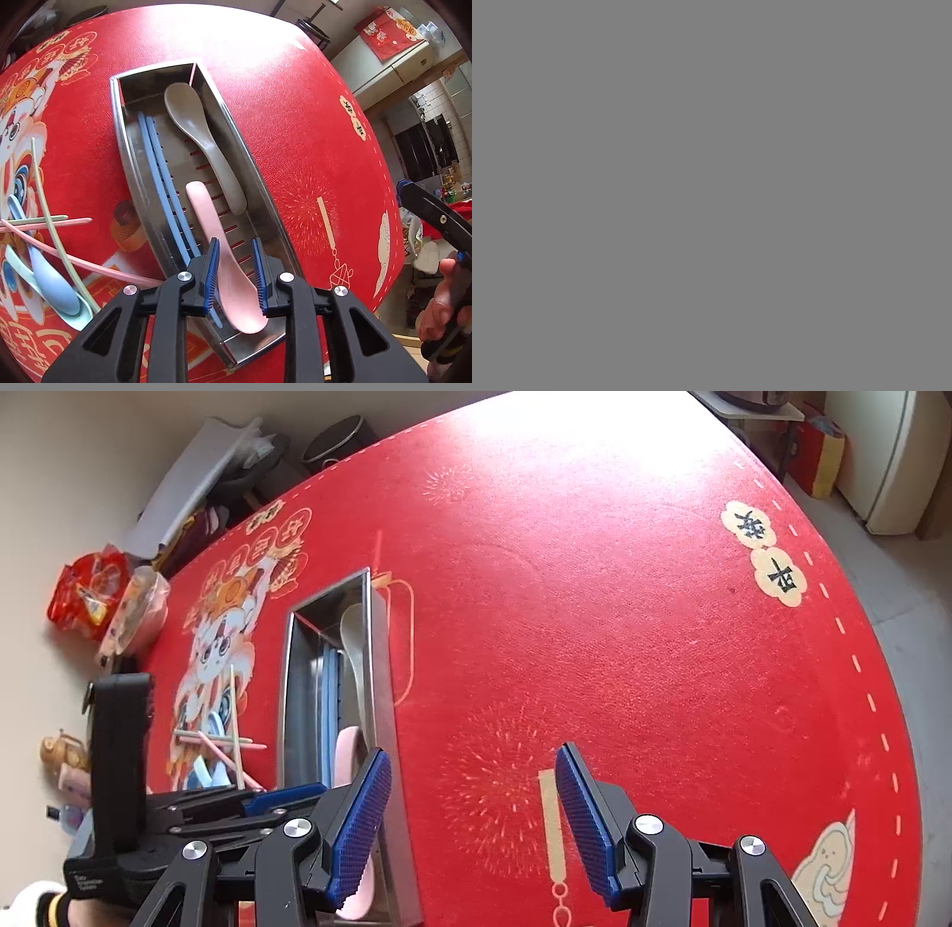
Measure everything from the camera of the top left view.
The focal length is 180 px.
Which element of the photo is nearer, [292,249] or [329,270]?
[292,249]

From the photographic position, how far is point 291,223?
19.2 cm

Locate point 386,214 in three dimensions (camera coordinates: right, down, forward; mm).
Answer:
(320, 39, 282)

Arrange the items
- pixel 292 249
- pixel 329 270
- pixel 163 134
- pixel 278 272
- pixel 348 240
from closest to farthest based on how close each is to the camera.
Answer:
pixel 278 272
pixel 292 249
pixel 163 134
pixel 329 270
pixel 348 240

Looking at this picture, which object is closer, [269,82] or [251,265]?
[251,265]

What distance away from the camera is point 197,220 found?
15.8 centimetres

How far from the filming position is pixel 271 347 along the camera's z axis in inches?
4.44

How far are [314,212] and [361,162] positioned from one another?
0.586 feet

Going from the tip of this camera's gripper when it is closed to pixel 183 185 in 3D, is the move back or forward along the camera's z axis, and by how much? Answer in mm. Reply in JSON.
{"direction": "forward", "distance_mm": 30}

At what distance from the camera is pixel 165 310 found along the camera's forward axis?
0.057m

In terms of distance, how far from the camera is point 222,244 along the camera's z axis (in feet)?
0.477

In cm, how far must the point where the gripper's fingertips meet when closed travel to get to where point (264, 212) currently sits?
3.6

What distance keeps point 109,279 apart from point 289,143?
0.248m

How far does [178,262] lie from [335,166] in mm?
244

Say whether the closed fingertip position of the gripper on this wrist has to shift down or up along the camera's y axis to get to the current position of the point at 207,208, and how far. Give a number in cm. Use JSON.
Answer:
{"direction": "up", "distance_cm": 2.4}

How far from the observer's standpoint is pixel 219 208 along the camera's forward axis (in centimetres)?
16.7

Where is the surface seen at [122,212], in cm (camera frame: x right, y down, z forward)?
(-9.8, 1.4, 13.7)

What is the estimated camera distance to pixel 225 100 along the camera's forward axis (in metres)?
0.199

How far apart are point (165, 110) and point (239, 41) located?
22.4 cm

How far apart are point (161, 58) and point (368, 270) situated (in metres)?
0.460

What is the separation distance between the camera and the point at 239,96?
20.8 cm

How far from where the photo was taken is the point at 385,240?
26.3 centimetres

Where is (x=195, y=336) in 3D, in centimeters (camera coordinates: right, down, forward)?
(-3.7, 13.4, 13.2)

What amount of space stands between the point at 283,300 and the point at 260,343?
9.9cm

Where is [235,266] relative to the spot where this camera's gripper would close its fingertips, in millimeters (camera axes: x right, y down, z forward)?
(1, 25, 16)

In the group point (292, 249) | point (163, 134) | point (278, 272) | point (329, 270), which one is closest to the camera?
point (278, 272)

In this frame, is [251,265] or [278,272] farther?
[251,265]
